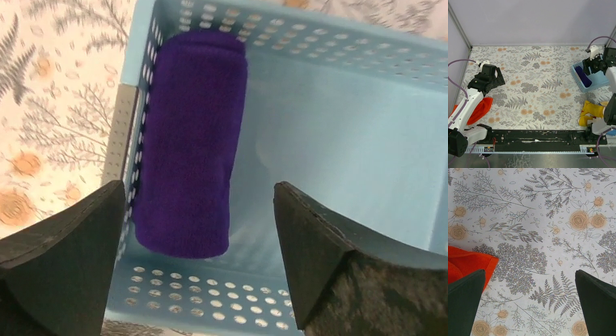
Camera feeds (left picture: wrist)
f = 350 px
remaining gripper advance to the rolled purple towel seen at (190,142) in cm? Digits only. 6.5
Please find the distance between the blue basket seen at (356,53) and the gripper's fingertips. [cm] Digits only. 17.7
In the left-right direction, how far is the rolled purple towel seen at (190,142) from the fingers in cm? 0.6 to the left
